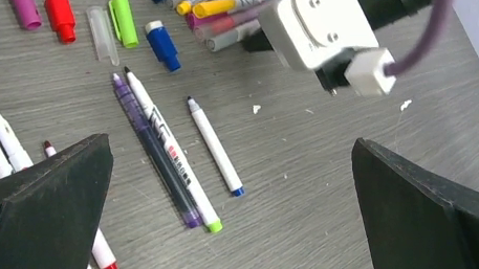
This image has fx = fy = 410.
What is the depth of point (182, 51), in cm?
33.5
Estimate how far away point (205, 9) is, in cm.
34.2
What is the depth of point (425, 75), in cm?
55.4
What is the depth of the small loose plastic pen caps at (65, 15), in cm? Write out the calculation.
Actual size ≈ 1.6 cm
Opposite edges: (50, 21), (74, 13)
Size in the image = √((74 - 50)² + (21 - 13)²) = 25 px
Depth = focal length · actual size / size in the image = 410 · 1.6 / 25 = 26.2 cm
